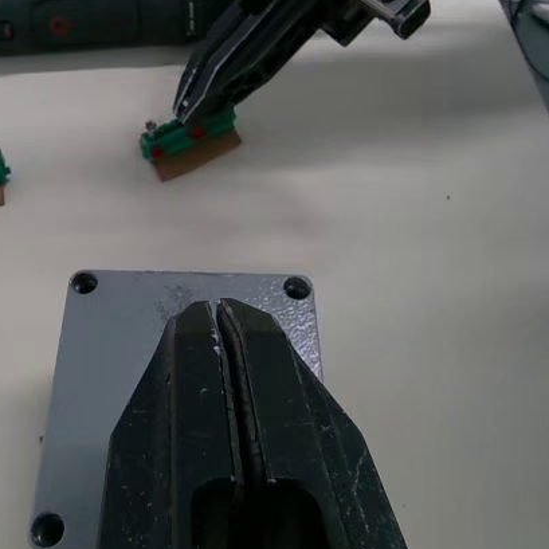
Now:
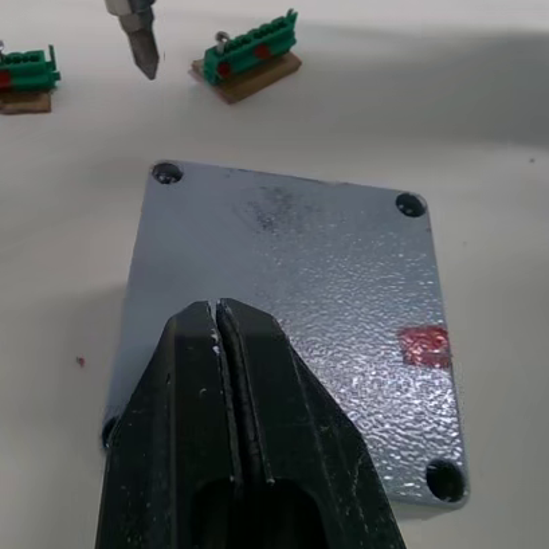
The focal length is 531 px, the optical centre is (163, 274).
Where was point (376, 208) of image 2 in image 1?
[266, 294]
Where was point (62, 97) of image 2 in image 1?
[14, 188]
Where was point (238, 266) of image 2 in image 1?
[138, 367]
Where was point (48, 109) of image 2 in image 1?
[2, 202]
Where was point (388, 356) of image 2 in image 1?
hidden
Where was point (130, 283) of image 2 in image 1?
[45, 391]
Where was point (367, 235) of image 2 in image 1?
hidden
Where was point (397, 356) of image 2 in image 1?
hidden
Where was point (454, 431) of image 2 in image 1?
hidden
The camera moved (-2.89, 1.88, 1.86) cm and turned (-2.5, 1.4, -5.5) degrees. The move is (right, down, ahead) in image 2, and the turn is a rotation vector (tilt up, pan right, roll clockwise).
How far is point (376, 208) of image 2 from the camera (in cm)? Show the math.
In image 1: (266, 294)
Lens distortion: small
With the camera's turn undone = (266, 294) rotated by (2.5, -1.4, 5.5) degrees = (251, 280)
Shift in x = 251 − 376 = -125 px
Pixels from centre = 251 − 163 = 88 px
Depth = (focal length × move right − pixels from centre × move ahead) ÷ shift = (531 × (-2.89) − 88 × 1.86) ÷ (-125) = (-1534.59 − 163.68) ÷ (-125) = -1698.27 ÷ (-125) = 13.6 cm
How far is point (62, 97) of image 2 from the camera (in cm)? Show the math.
In image 1: (14, 188)
Lens distortion: small
With the camera's turn undone = (14, 188) rotated by (2.5, -1.4, 5.5) degrees = (9, 149)
Shift in x = 9 − 62 = -53 px
Pixels from centre = 9 − 163 = -154 px
Depth = (focal length × move right − pixels from centre × move ahead) ÷ shift = (531 × (-2.89) − (-154) × 1.86) ÷ (-53) = (-1534.59 − (-286.44)) ÷ (-53) = -1248.15 ÷ (-53) = 23.6 cm
